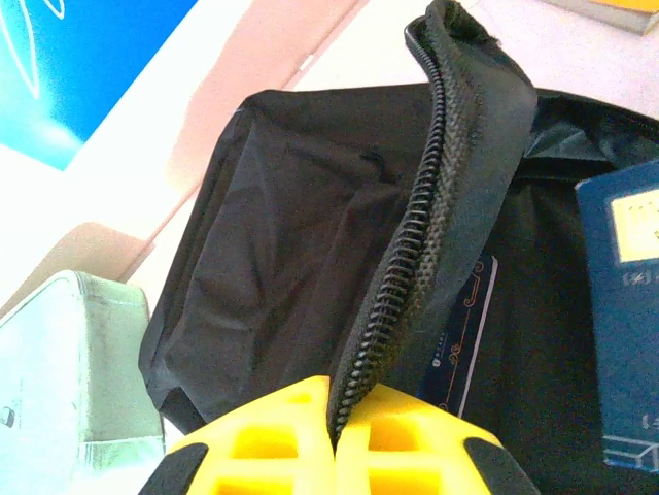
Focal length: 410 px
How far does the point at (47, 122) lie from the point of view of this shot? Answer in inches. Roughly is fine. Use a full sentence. Relative to the camera, the point at (47, 122) sits at a depth of 16in.
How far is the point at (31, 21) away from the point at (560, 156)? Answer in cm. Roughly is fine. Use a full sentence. Measured in 3D, the distance from the point at (31, 21) to the point at (560, 156) is 45cm.
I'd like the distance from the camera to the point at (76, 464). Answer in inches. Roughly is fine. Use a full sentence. From the viewpoint of this photo, the point at (76, 464) is 14in away.
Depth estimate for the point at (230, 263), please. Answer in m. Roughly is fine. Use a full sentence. Looking through the camera, the point at (230, 263) is about 0.32m away.
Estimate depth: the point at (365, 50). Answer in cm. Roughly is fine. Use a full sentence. The depth of the point at (365, 50) is 45cm.
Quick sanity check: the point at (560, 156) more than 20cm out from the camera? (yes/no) yes
